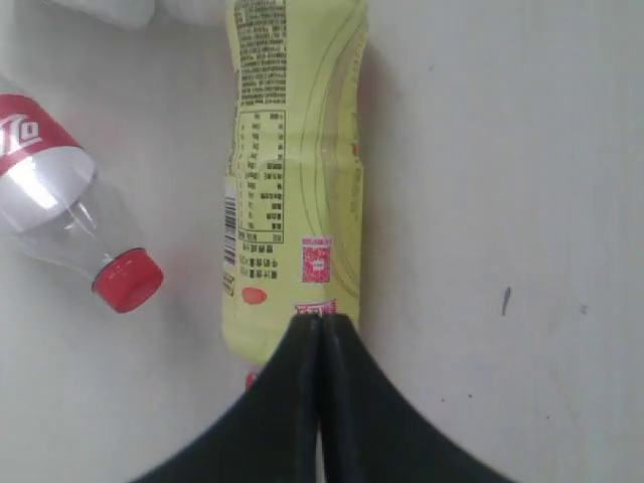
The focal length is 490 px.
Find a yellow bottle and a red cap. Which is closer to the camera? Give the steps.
Yellow bottle: at (294, 173), depth ≈ 19.8 cm
Red cap: at (133, 277), depth ≈ 25.4 cm
Comparison: 19.8 < 25.4
Answer: yellow bottle
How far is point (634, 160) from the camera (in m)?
0.216
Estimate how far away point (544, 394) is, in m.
0.233
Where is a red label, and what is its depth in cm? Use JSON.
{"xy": [30, 131], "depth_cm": 26.5}
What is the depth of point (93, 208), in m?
0.273
